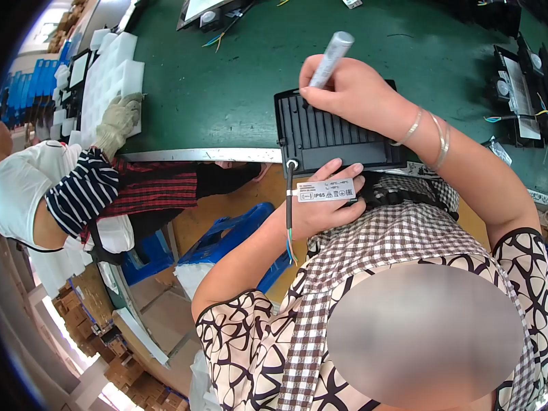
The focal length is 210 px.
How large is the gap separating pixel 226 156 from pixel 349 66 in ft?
0.815

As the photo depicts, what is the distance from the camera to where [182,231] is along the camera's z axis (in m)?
1.610

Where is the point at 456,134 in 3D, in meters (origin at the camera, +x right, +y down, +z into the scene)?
(0.179, -0.073, 0.141)

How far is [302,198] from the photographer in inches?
9.76

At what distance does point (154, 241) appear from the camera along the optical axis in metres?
1.426

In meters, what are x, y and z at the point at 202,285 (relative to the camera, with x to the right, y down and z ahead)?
(-0.124, 0.133, 0.326)

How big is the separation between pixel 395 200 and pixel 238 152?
26.2 cm

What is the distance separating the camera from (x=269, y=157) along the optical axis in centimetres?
32.6

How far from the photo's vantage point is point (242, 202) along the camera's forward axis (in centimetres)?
130.3

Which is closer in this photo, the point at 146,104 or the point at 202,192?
the point at 146,104

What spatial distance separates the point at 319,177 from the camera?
263 millimetres

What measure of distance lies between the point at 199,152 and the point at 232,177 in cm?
49.9

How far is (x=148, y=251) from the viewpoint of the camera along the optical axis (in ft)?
4.427

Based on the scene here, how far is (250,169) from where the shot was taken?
92.3 cm

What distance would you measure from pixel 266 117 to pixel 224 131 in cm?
8.0

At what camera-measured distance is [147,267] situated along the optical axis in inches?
53.41

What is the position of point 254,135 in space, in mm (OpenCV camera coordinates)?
(-34, -115, 333)

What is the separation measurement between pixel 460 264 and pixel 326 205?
178 mm

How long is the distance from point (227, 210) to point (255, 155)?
112.3 centimetres
